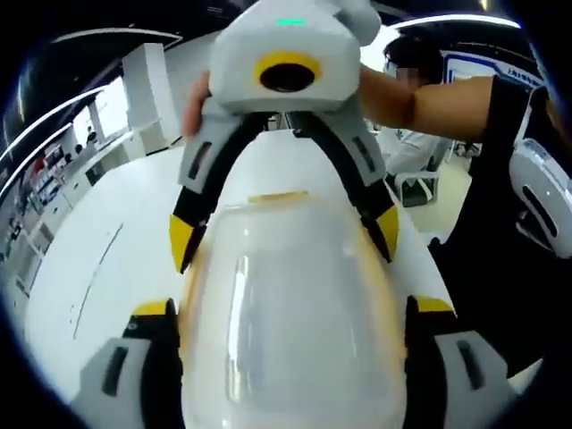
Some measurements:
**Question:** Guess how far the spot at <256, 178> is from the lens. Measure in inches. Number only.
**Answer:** 14.7

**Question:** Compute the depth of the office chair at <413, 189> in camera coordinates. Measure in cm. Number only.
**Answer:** 89.7

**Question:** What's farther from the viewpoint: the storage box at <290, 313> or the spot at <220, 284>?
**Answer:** spot at <220, 284>

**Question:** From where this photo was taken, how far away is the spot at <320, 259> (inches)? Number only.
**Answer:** 8.7

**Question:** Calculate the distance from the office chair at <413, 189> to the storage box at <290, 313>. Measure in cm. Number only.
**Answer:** 103.2

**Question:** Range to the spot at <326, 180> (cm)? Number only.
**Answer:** 34.9

